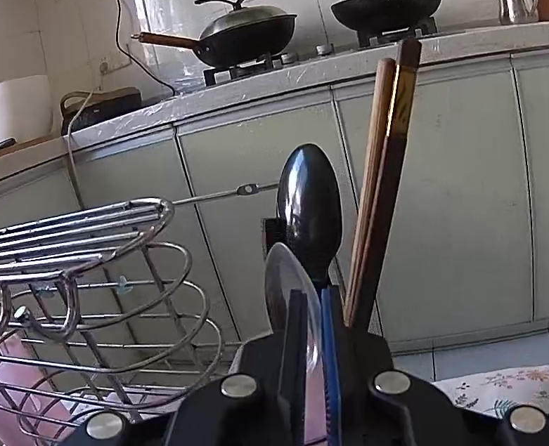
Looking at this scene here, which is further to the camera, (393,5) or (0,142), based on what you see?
(0,142)

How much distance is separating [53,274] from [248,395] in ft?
0.281

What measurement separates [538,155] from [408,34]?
1.578 feet

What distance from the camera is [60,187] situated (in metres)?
1.111

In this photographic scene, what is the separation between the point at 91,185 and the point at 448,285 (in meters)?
0.981

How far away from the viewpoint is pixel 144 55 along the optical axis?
5.106 feet

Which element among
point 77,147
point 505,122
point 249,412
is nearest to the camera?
point 249,412

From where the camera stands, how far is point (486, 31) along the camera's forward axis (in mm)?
738

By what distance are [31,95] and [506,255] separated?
1418mm

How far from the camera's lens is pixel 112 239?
149 mm

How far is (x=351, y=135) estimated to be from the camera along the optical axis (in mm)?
911

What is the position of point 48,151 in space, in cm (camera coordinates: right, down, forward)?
(-62.2, -18.4, 106.3)

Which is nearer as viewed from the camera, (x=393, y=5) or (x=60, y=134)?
(x=393, y=5)

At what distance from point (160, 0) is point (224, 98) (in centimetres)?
83.3

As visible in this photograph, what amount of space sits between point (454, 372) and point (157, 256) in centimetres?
84.4

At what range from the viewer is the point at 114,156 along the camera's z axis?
3.590 feet

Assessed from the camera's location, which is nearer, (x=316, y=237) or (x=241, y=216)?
(x=316, y=237)

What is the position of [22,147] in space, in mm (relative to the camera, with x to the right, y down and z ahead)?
(-668, -184, 993)

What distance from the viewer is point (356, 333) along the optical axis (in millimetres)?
107

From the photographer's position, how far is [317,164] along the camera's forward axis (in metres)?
0.170

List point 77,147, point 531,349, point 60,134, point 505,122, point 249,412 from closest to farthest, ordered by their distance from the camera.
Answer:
point 249,412
point 505,122
point 531,349
point 77,147
point 60,134

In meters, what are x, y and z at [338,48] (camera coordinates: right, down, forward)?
(0.209, -0.585, 1.365)

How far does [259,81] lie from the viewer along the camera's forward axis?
911mm
